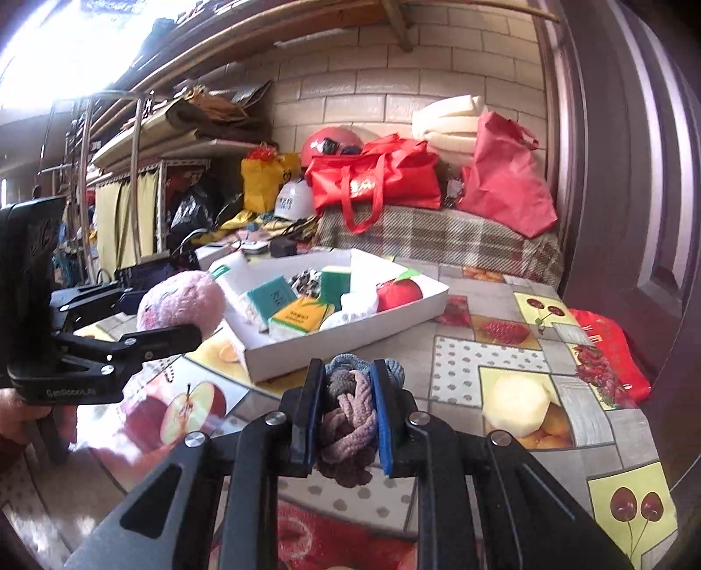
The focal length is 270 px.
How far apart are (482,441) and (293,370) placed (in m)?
0.224

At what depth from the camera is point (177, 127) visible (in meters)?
0.648

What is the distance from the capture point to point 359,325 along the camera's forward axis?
29.2cm

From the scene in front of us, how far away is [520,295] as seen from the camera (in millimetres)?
461

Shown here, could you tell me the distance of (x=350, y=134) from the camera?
0.860 metres

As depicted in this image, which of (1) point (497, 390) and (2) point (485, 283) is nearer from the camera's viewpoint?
(1) point (497, 390)

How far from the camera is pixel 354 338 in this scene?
296 millimetres

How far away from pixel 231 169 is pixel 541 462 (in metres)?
1.480

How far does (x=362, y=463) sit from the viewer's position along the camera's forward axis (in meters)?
0.081

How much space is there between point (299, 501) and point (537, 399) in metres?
0.210

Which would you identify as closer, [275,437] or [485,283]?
[275,437]

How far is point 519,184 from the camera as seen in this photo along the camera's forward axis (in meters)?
0.551

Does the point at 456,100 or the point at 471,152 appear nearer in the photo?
the point at 456,100

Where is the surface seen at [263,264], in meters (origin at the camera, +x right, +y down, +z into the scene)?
(-0.149, -0.059, 0.465)

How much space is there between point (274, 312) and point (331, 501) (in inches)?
9.08

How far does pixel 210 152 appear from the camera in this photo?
941 millimetres

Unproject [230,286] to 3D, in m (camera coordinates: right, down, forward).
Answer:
(-0.150, -0.013, 0.325)
